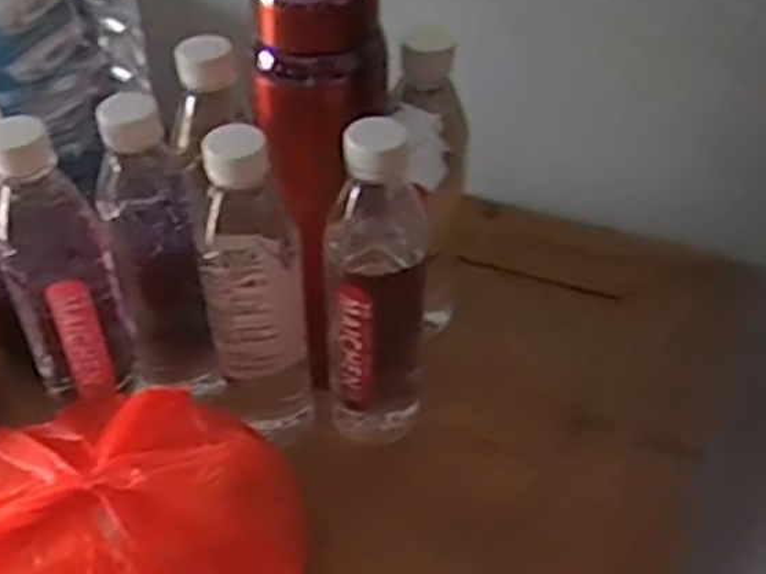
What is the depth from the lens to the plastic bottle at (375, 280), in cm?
53.8
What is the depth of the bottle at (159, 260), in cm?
54.0
